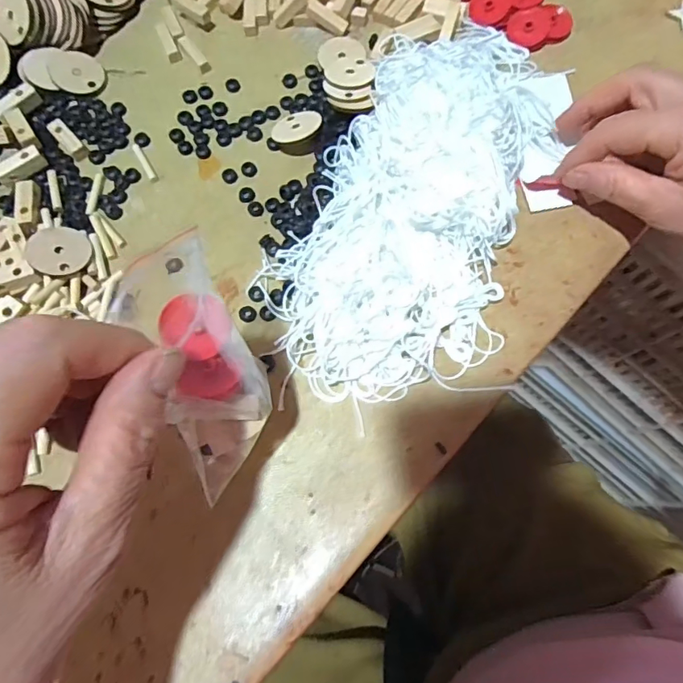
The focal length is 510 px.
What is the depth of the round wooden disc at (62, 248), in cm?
30.5
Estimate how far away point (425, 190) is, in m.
0.286
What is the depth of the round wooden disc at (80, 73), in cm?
35.3
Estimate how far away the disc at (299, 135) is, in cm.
33.8
